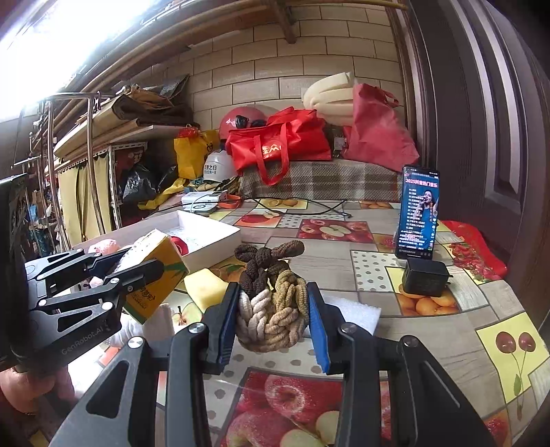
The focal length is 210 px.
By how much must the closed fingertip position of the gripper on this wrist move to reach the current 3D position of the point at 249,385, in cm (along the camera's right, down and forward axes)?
(-2.1, 9.4, 1.8)

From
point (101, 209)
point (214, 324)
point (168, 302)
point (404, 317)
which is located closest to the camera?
point (214, 324)

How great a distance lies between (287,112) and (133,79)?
1.434m

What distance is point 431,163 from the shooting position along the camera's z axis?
61.6 centimetres

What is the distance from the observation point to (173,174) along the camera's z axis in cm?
99.9

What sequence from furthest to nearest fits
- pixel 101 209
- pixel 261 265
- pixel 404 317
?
pixel 101 209 → pixel 404 317 → pixel 261 265

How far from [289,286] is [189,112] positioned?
4.418 feet

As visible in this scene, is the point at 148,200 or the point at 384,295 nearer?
the point at 384,295

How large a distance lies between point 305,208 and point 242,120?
544 millimetres

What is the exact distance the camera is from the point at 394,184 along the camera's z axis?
639mm

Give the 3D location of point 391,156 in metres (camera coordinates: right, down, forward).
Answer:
(0.405, -0.261, 0.610)

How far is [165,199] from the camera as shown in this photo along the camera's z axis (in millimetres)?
1026

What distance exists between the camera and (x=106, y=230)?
0.968 m

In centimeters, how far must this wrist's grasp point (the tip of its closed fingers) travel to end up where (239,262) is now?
22.5

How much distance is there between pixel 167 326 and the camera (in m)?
0.171

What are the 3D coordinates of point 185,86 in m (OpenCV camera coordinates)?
(-0.566, -0.952, 1.049)

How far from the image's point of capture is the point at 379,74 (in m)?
0.782

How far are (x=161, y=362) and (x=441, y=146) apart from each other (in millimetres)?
894

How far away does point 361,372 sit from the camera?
50mm

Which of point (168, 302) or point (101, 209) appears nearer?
point (168, 302)

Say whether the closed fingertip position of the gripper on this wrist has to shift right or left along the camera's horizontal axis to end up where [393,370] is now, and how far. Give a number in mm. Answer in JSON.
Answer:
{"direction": "right", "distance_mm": 44}

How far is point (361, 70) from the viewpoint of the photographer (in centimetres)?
80.2

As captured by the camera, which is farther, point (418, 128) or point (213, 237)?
point (418, 128)

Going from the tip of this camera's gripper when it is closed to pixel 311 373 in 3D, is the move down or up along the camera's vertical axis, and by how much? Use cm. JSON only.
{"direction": "down", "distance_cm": 8.8}

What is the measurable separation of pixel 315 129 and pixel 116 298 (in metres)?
0.800

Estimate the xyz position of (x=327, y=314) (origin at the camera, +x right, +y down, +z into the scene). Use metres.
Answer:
(0.024, 0.035, 0.085)

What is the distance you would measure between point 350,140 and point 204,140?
704mm
